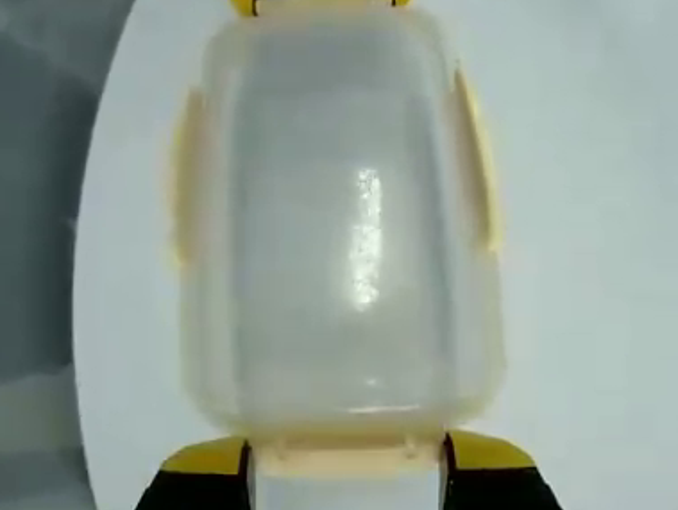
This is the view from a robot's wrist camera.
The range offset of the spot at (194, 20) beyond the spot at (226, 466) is 149 mm.
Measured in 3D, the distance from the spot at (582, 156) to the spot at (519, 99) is 55 mm.
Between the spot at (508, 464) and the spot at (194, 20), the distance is 319 mm.
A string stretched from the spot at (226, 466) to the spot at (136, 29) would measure 313 mm.
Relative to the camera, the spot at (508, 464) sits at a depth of 80 mm.
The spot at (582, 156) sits 199 mm from the camera.
